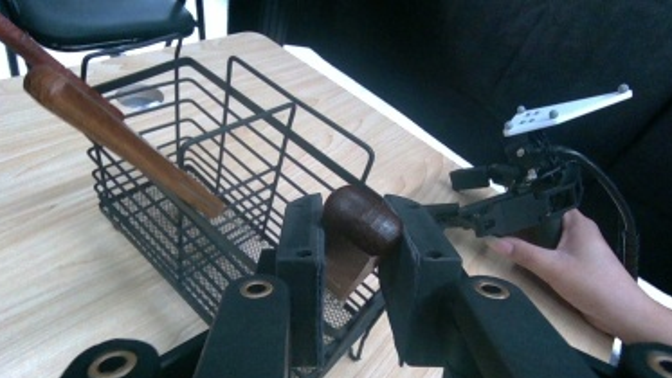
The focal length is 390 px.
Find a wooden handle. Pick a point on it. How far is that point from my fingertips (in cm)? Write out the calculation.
Where the fingertips would meet: pixel (348, 242), depth ≈ 11.4 cm
Wooden handle: pixel (56, 94), depth ≈ 10.8 cm
Ahead = object depth - fingertip depth = 10.8 - 11.4 = -0.6 cm
Right of the fingertips ≈ -8.1 cm
Down from the fingertips ≈ -4.1 cm
Distance = √(ahead² + right² + down²) = √((-0.6)² + (-8.1)² + (-4.1)²) = 9.1 cm
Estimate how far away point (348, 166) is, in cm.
43.1
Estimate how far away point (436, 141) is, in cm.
140.2
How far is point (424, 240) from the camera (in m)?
0.084
